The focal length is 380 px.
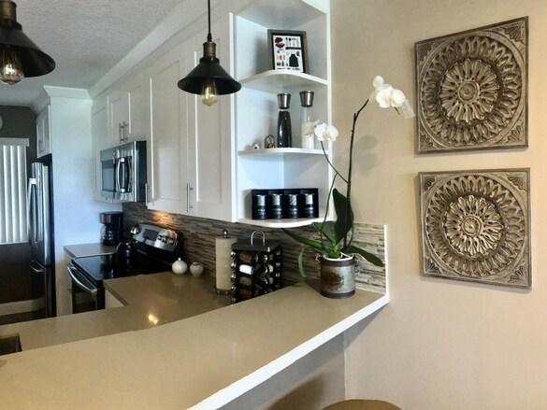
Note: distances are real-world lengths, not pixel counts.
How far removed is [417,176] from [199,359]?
100cm

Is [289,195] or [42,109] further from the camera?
[42,109]

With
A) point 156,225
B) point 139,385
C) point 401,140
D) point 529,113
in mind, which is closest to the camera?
point 139,385

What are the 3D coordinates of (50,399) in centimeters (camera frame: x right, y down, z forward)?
(-51, 44, 87)

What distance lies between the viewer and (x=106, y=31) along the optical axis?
2.34 m

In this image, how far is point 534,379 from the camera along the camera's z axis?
4.04 ft

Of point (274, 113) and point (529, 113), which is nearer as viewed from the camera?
point (529, 113)

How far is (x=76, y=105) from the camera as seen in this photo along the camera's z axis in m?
3.75

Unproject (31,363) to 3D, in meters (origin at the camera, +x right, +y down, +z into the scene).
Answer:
(-0.67, 0.44, 1.05)

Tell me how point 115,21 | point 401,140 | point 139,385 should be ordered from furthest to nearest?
point 115,21, point 401,140, point 139,385

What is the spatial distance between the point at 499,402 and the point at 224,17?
6.05 feet

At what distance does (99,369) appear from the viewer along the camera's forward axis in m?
1.01

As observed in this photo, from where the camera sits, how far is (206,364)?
1.02 m

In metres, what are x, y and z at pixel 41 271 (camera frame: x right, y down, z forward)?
(-2.34, 0.67, 3.84)

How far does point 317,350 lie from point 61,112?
3404 millimetres

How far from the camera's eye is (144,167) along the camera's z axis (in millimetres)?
2602

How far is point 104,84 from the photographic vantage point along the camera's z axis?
3337mm

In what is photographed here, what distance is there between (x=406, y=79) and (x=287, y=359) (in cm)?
110

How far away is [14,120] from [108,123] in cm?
216

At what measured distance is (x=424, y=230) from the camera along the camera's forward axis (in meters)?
1.44

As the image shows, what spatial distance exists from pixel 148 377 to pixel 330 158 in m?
1.15

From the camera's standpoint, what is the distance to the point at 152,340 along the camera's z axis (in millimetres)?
1180

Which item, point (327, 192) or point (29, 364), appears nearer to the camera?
point (29, 364)
